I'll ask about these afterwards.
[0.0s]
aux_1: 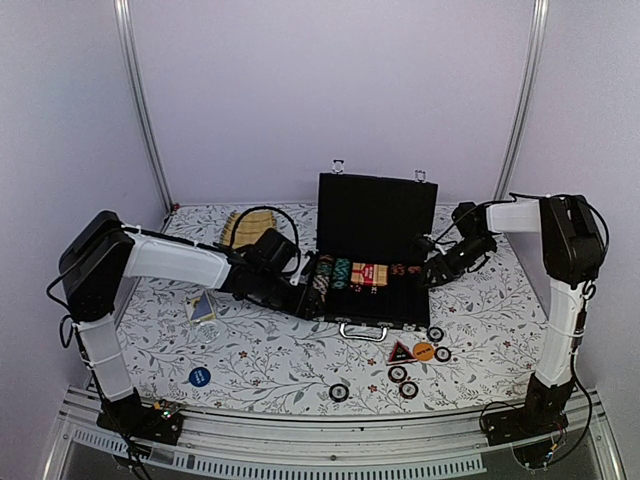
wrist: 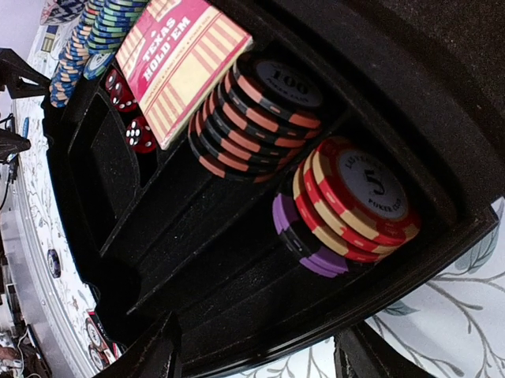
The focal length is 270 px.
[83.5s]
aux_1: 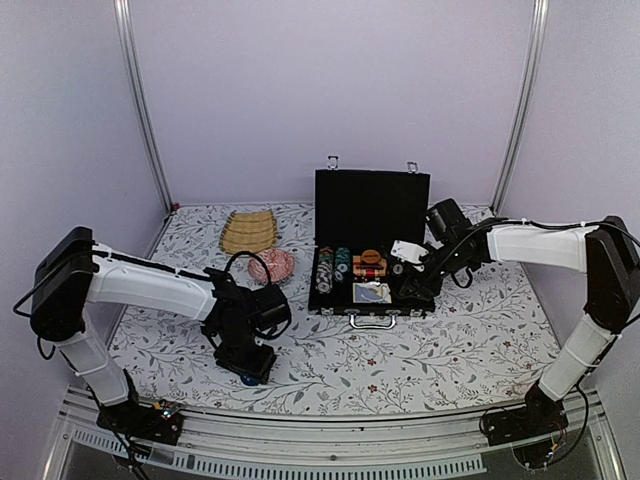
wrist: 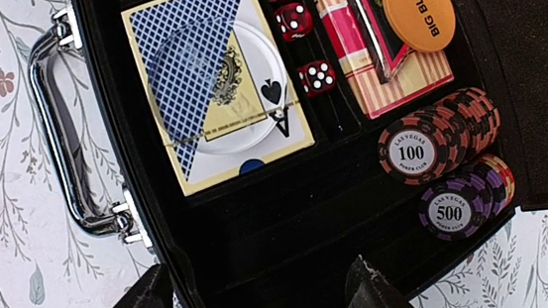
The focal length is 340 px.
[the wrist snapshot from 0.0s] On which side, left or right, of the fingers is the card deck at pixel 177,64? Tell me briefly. Pretty sure it's left.
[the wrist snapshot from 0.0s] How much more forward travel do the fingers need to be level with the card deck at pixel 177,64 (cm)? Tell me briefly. About 7 centimetres, forward only.
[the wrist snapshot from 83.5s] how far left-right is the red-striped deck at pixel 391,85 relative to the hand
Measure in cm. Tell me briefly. Estimate: 7 centimetres right.
